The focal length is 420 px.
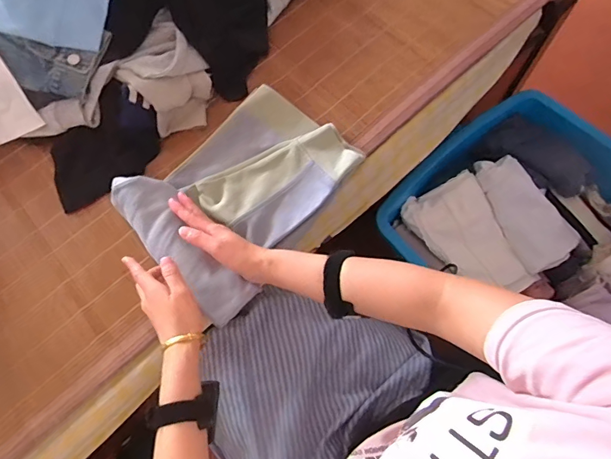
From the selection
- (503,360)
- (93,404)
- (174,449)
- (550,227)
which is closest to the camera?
(503,360)

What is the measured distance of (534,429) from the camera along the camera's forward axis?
10.85 inches

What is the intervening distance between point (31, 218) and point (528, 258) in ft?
2.756

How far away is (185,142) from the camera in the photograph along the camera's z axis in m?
0.673

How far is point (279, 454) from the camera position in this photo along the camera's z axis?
0.542m

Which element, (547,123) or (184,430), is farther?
(547,123)

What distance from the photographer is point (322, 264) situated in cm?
49.0

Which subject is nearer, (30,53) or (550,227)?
(30,53)

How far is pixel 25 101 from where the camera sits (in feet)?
2.086

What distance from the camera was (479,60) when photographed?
0.695m

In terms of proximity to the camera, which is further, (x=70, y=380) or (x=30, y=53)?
(x=30, y=53)

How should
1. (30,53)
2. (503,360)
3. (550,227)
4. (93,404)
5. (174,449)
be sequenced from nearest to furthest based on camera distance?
(503,360), (174,449), (93,404), (30,53), (550,227)

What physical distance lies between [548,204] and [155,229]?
68.0 centimetres

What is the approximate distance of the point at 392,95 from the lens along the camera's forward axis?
66.1 cm

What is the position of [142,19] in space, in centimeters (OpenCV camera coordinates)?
(-25.8, -33.3, 66.4)

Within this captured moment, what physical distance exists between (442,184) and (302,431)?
1.640 feet

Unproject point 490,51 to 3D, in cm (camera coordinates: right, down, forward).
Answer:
(31.3, -30.1, 70.9)

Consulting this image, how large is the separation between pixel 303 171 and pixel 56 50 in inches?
15.93

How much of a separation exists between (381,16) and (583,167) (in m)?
0.487

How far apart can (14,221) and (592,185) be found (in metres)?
1.017

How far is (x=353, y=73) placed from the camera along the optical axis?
27.20 inches

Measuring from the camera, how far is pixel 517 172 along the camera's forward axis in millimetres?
766

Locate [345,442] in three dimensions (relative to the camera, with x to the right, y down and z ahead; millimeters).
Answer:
(52, 274, 541)
